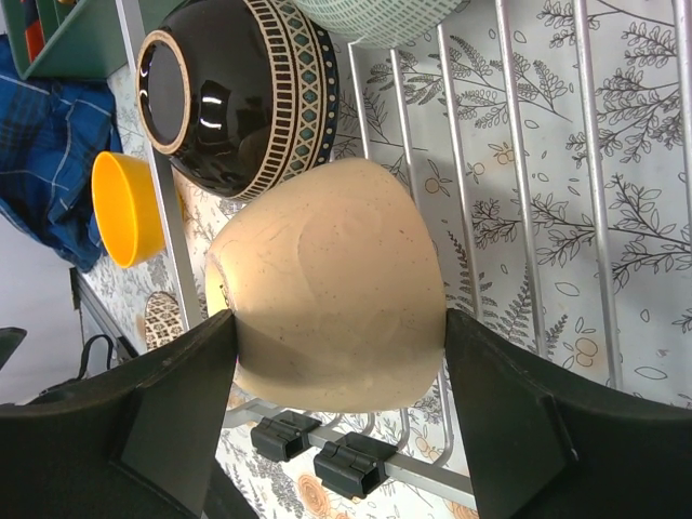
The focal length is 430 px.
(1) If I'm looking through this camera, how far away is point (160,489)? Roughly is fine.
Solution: 8 cm
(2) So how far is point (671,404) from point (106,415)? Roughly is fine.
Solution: 20 cm
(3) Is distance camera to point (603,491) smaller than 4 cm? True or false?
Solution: false
